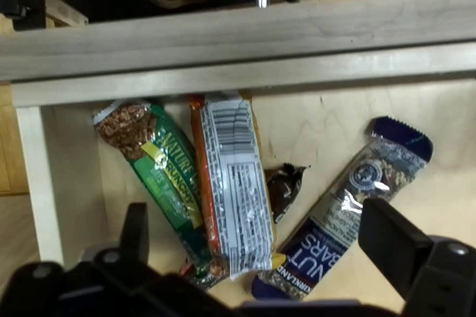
Because of the kirkland nut bar @ x=330, y=224, which side of the frame is the risky lane, left or right?
right
If this photo were flipped horizontally, left to right, would the barcode-side-up wrapped bar @ x=239, y=187 be on the left or right side of the kirkland nut bar @ x=330, y=224?
right
To tow the pulled-out wooden drawer @ x=42, y=197 further from the centre of the photo, which side of it should the rope be tied to, left or right?
left
